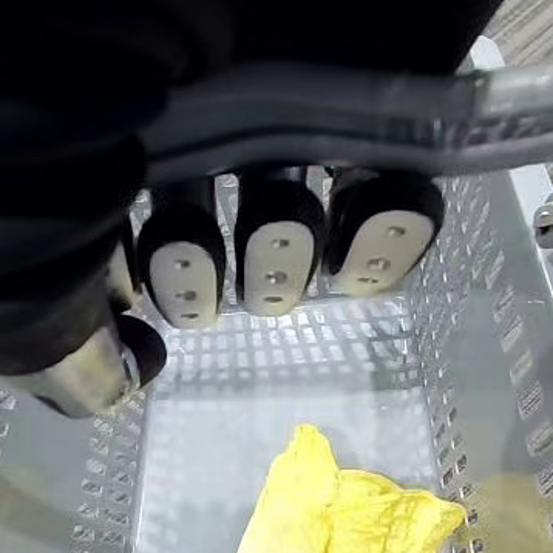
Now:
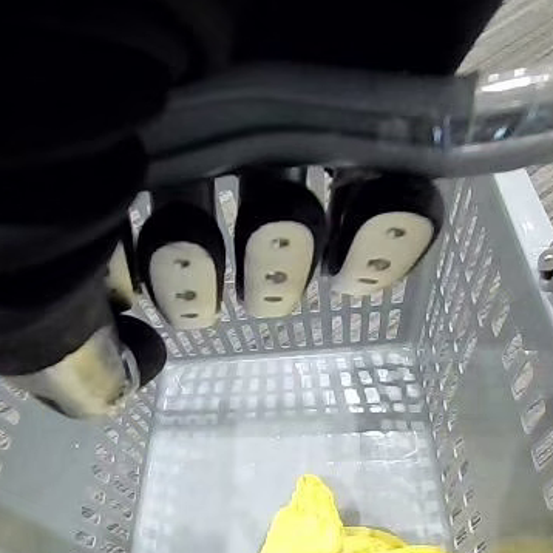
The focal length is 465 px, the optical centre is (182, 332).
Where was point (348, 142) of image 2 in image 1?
on the gripper
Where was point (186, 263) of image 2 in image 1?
on the gripper
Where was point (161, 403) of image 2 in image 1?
hidden
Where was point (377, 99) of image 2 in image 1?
on the gripper
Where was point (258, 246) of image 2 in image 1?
on the gripper
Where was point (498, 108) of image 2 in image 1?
on the gripper
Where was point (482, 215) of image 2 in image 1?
hidden
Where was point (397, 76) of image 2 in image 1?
on the gripper
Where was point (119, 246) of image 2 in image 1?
on the gripper
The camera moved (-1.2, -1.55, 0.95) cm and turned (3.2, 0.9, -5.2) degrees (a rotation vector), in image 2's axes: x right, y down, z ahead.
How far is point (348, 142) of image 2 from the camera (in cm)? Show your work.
Match in image 1: it moves with the camera, so can't triangulate
Estimated depth ≈ 7.0 cm
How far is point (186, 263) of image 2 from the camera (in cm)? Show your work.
Match in image 1: it moves with the camera, so can't triangulate
Estimated depth ≈ 9.0 cm
